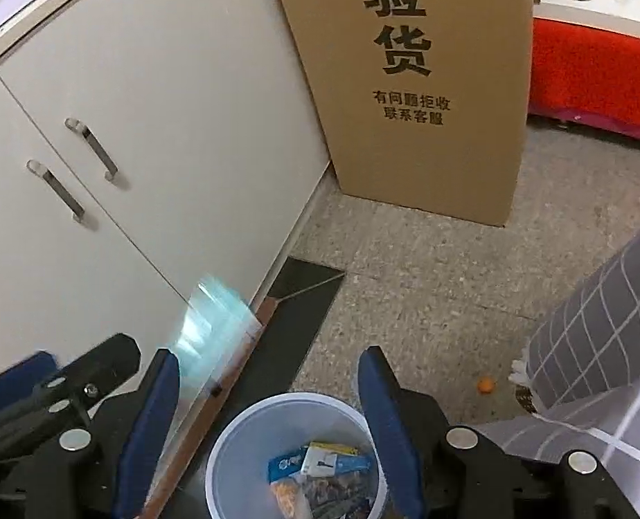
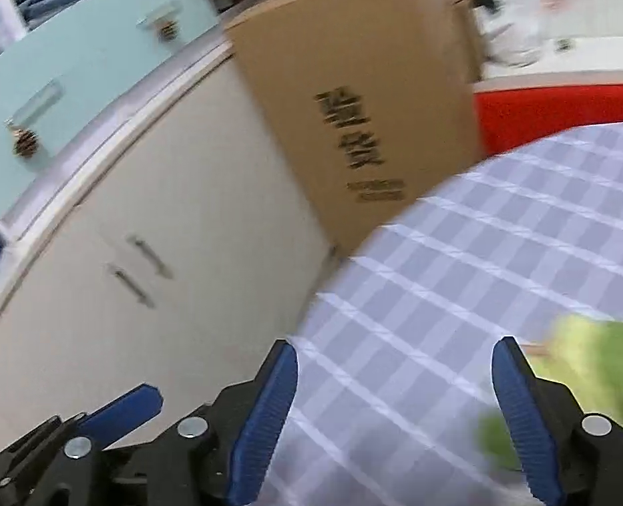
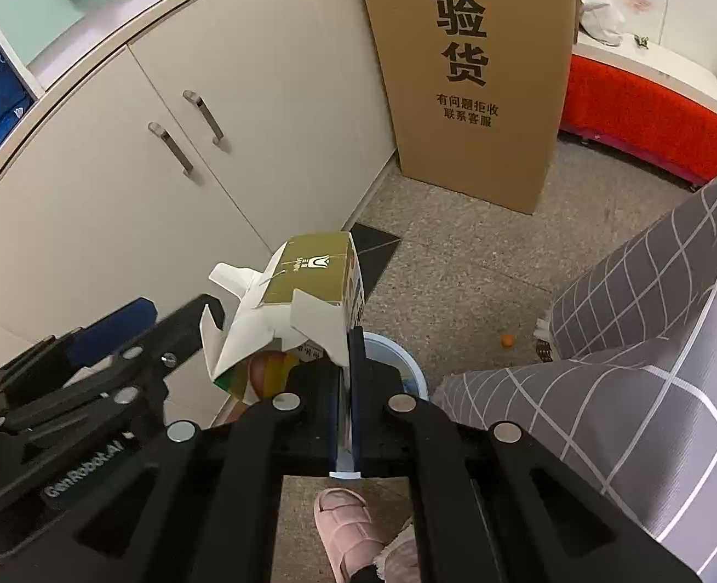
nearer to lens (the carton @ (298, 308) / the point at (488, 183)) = the carton @ (298, 308)
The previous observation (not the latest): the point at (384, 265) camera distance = 29 centimeters
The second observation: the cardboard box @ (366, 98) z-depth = 83 centimeters
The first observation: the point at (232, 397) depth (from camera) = 86 centimeters
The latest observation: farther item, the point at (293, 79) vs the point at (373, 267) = the point at (373, 267)
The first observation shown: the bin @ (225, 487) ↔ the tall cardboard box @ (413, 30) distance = 78 centimeters
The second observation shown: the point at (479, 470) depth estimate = 17 centimeters
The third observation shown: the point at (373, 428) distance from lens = 7 centimeters
